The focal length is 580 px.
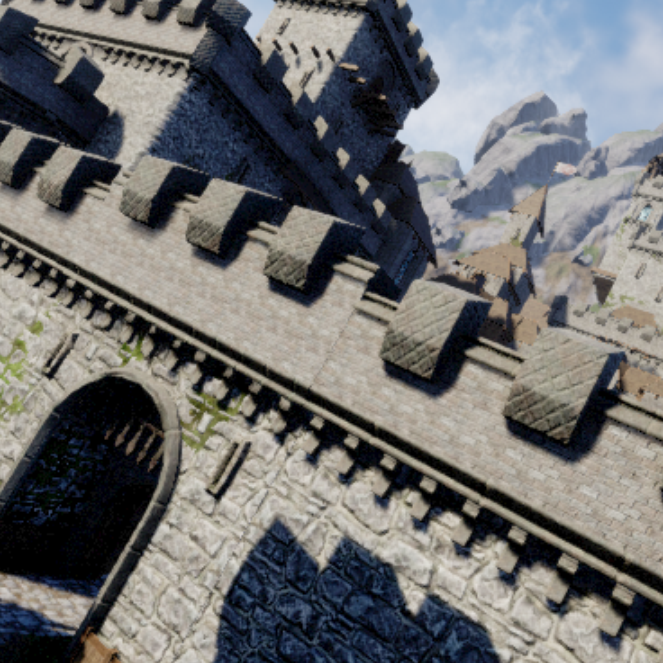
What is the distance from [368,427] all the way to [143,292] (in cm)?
810

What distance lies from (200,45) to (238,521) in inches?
1020

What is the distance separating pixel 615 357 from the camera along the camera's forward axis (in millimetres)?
10051

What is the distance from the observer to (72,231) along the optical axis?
19.4 metres

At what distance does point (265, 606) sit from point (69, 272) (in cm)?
1185

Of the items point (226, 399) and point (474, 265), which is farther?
point (474, 265)

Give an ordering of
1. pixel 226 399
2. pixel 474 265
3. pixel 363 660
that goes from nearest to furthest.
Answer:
pixel 363 660, pixel 226 399, pixel 474 265

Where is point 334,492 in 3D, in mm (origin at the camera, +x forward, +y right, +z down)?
(12360, 90, 3519)

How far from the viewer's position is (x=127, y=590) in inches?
551

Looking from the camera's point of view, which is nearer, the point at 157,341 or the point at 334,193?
the point at 157,341

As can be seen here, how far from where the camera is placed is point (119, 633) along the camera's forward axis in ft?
44.7

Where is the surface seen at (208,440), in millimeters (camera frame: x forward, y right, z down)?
(14510, -2935, 2715)

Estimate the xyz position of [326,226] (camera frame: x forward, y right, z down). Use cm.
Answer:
(1388, -2, -240)

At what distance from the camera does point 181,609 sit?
42.9ft

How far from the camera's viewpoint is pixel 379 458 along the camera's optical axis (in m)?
12.2

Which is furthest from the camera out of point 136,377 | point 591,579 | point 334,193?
point 334,193

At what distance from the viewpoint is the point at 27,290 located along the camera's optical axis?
20.3 metres

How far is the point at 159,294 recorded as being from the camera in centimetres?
1651

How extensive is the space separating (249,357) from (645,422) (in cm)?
886

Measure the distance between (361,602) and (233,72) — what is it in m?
29.0

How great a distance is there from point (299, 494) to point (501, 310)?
166 feet

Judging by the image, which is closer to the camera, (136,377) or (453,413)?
(453,413)

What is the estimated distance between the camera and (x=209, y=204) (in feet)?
52.7
